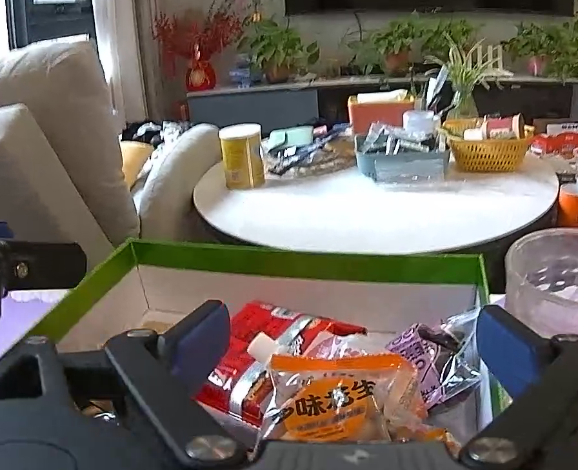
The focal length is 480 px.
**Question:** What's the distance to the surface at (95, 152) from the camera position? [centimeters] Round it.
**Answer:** ~64 centimeters

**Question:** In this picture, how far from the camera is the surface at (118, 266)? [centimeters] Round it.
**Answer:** ~36 centimeters

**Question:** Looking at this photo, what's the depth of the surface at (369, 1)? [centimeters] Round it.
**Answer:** ~215 centimeters

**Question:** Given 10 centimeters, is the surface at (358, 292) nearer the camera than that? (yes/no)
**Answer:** no

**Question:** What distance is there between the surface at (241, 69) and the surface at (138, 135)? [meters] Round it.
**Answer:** ~1.01 meters

